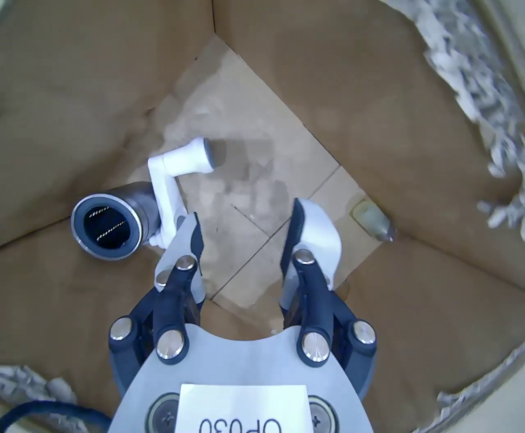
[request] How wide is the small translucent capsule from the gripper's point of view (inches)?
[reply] 1.1
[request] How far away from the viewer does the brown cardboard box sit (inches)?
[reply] 4.0
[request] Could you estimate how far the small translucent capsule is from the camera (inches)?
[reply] 8.2
